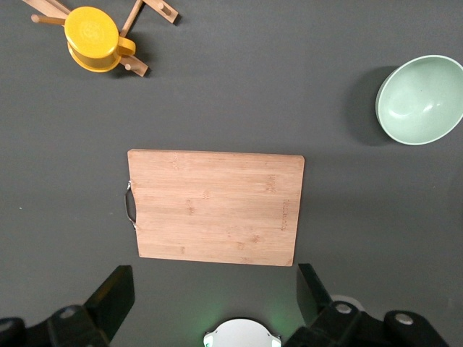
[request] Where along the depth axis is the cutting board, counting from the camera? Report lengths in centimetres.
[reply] ~55.6 centimetres
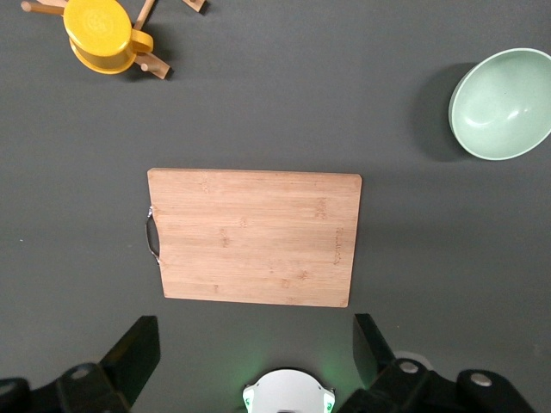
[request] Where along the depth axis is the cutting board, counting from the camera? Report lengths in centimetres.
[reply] ~54.7 centimetres
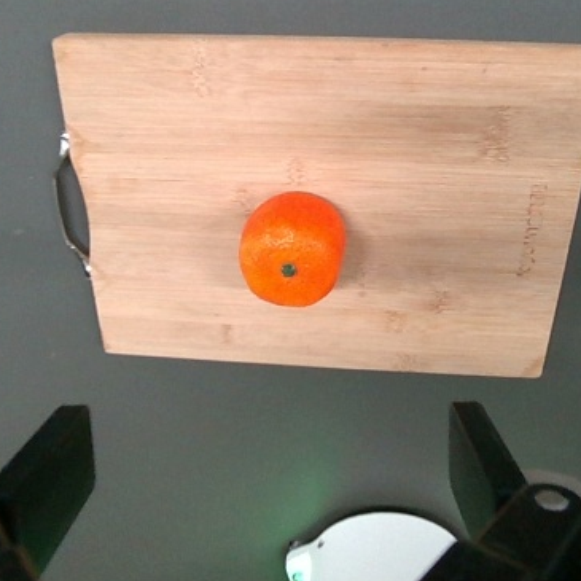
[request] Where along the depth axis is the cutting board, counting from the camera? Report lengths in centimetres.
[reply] ~38.4 centimetres
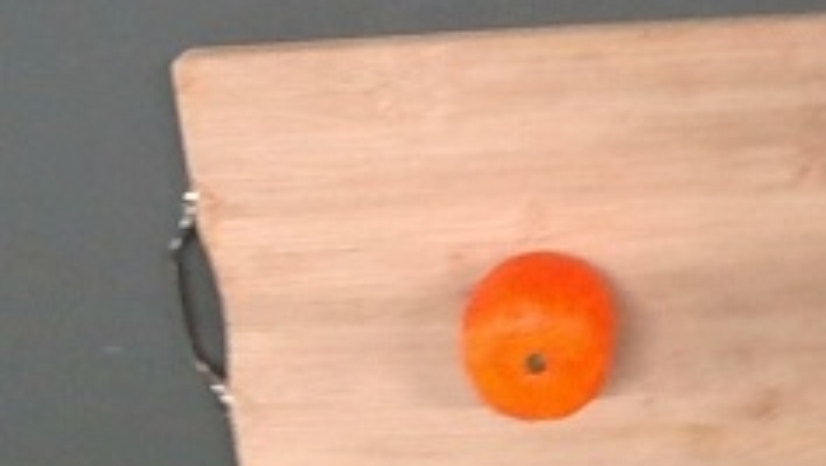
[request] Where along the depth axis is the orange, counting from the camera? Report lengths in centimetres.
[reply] ~55.6 centimetres
